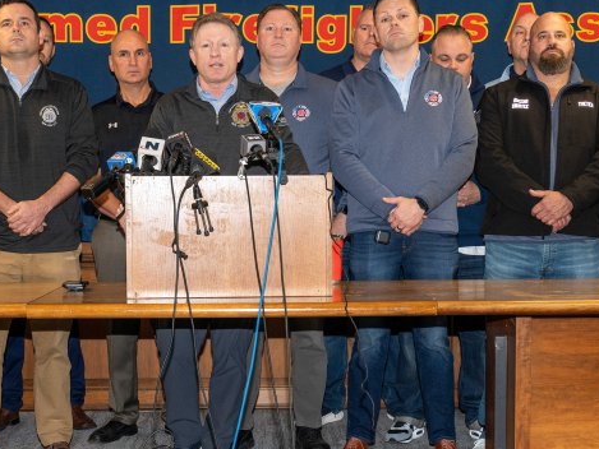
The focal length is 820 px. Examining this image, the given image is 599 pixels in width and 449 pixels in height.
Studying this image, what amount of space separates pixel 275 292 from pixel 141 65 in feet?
6.38

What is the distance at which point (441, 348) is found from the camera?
10.7 ft

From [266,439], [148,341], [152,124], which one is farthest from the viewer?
[148,341]

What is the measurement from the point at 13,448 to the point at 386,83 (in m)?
2.21

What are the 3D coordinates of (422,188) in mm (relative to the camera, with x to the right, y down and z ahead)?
(472, -141, 3226)

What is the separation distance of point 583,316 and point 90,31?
2965 mm

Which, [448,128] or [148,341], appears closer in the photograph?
[448,128]

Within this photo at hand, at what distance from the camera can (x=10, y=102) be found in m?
3.27

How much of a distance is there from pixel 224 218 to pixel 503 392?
3.58 feet

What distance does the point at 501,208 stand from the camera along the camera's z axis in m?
3.57

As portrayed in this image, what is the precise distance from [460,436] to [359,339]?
83cm

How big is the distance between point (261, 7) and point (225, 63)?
63.5 inches

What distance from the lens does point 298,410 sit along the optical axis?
3.49 m

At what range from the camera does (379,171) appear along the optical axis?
3295 mm

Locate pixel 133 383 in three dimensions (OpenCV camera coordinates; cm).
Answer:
(-78, 74, 383)

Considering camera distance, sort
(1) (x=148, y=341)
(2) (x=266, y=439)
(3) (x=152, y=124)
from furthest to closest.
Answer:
(1) (x=148, y=341)
(2) (x=266, y=439)
(3) (x=152, y=124)

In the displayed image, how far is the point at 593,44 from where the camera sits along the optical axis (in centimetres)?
453

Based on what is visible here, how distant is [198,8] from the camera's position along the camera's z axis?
4.43m

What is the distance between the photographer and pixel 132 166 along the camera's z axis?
2427mm

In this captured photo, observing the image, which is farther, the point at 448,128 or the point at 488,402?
the point at 448,128

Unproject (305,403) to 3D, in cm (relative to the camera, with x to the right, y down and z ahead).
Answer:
(3, 75, 346)

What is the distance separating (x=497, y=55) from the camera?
4498 millimetres

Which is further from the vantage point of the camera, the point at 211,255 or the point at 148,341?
the point at 148,341
